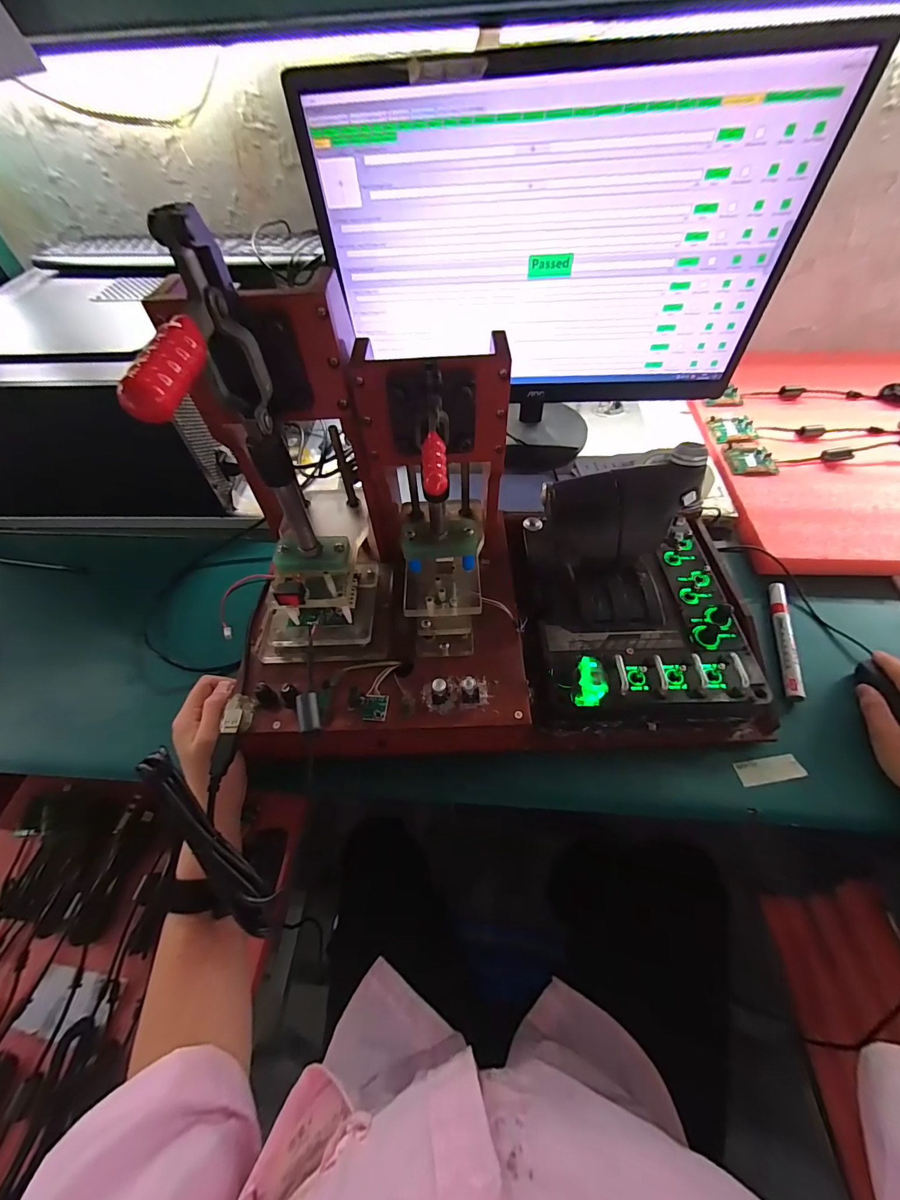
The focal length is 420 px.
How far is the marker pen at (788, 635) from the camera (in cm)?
45.0
